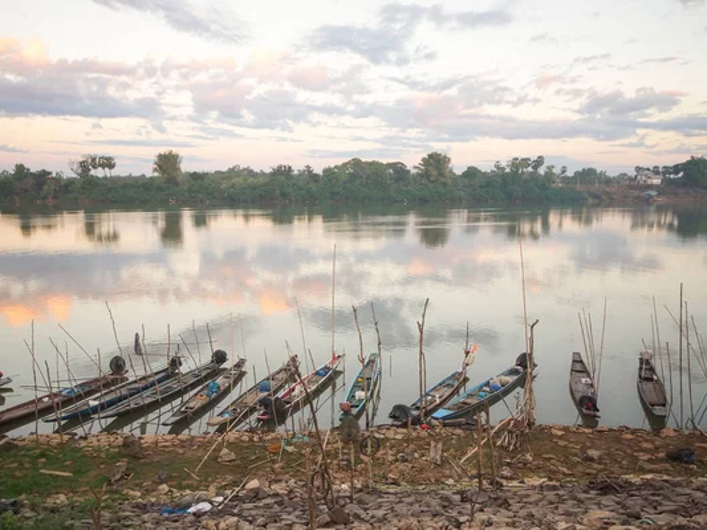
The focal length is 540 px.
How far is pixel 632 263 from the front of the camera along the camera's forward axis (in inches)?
1100

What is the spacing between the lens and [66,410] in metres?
10.3

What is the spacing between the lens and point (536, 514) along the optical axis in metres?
5.36

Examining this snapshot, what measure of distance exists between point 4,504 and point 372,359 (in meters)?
7.86

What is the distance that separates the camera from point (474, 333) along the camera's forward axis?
15970 millimetres

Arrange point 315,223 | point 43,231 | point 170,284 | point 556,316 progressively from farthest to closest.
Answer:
1. point 315,223
2. point 43,231
3. point 170,284
4. point 556,316

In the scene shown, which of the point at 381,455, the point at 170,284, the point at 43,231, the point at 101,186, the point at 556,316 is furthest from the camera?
the point at 101,186

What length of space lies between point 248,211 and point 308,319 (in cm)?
5034

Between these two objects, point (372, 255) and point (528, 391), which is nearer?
point (528, 391)

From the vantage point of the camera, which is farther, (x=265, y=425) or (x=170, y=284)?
(x=170, y=284)

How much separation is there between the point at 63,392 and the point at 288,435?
5307 mm

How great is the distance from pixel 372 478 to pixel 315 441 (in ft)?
5.71

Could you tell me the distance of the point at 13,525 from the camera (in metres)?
5.06

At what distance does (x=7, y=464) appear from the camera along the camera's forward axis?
7.54 m

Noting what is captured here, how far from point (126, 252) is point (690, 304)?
91.5ft

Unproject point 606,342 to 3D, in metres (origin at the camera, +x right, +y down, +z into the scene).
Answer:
(7.06, 2.16, 14.95)

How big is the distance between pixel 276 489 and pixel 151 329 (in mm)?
11158

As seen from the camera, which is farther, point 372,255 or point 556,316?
point 372,255

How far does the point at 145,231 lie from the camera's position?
138ft

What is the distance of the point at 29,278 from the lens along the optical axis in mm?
23494

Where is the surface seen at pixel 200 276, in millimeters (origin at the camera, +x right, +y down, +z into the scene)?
(-6915, 510, 24434)

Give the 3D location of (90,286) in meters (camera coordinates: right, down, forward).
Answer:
(-10.81, 0.90, 22.21)

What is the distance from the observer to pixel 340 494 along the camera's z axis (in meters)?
6.41
